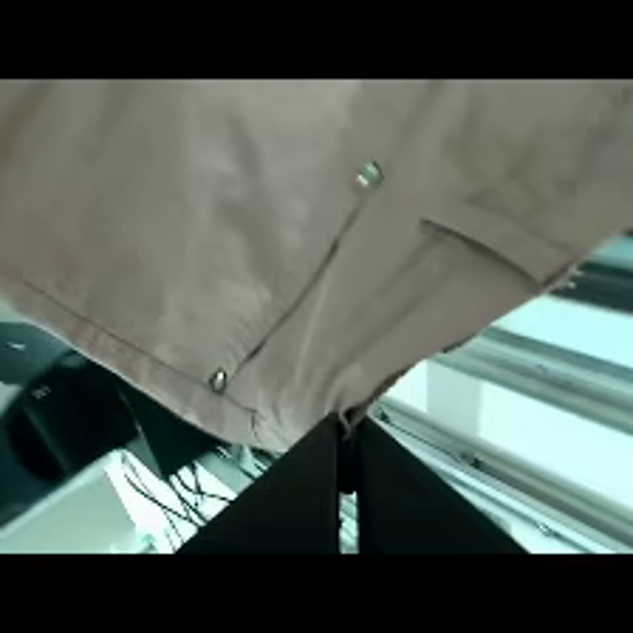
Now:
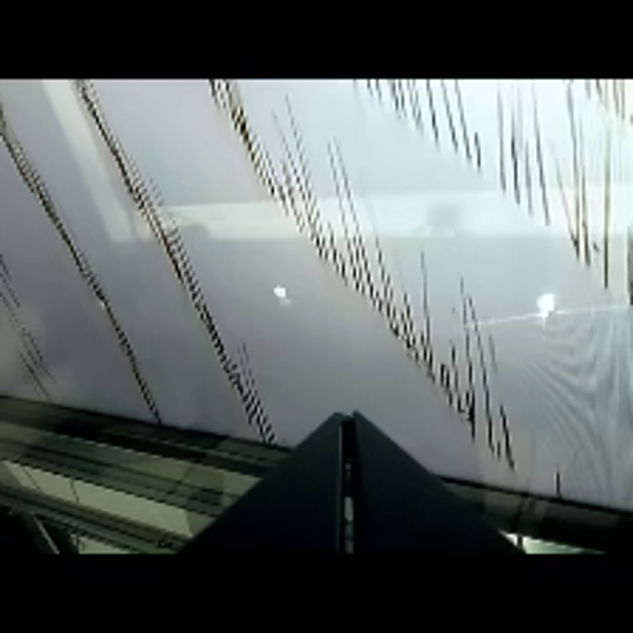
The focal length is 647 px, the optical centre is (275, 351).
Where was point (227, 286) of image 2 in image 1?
out of view
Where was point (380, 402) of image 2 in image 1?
out of view
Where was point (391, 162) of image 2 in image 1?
out of view
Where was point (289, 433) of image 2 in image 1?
out of view
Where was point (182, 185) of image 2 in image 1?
out of view
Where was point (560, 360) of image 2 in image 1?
out of view
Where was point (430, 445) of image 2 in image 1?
out of view
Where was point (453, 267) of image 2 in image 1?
out of view
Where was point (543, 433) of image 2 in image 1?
out of view
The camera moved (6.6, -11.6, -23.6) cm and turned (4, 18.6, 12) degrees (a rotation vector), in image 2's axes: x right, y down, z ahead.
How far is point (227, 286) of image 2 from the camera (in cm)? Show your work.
Same point in image 1: out of view, so can't triangulate
Depth by eye ≈ 40.9 cm
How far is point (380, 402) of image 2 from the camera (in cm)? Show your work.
Same point in image 1: out of view, so can't triangulate
Depth by eye ≈ 40.8 cm
